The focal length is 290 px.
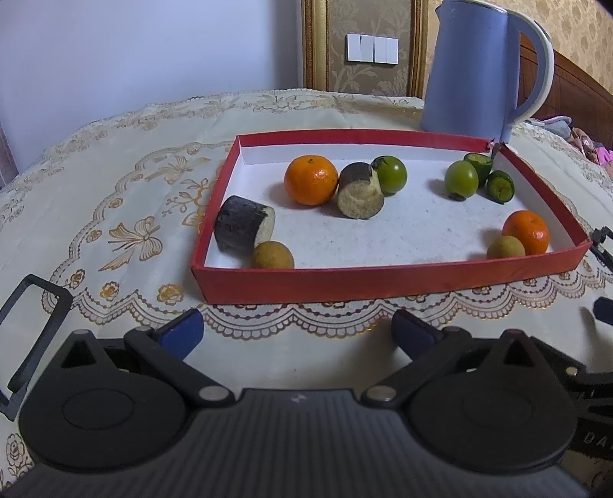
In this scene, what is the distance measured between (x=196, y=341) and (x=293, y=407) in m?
0.086

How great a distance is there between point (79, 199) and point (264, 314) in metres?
0.290

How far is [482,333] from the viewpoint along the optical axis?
142mm

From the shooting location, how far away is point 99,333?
0.472 feet

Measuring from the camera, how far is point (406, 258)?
0.189 meters

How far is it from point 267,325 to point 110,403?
4.42 inches

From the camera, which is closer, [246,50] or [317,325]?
[317,325]

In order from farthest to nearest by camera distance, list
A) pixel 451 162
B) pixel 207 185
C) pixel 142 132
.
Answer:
pixel 142 132, pixel 451 162, pixel 207 185

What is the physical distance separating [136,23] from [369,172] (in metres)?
0.935

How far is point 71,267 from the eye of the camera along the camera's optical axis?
18.8 centimetres

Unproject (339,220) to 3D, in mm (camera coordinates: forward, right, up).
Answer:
(221, 33, 17)

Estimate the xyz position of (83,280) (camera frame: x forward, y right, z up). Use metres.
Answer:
(0.177, -0.169, -0.030)

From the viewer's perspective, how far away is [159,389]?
2.25 inches

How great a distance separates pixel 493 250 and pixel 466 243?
1.31 inches

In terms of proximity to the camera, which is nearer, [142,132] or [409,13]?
[142,132]

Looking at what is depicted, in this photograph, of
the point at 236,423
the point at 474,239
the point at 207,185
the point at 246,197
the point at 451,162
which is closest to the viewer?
the point at 236,423

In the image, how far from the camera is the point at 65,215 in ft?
0.820

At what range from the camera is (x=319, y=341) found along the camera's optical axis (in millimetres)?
148

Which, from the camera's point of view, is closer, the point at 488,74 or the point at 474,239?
the point at 474,239

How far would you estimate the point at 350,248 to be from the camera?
19.8 cm

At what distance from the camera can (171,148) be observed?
35.6 centimetres

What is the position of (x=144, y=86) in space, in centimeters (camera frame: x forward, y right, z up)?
(73.8, -50.3, 51.0)

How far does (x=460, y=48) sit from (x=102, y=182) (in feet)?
1.666
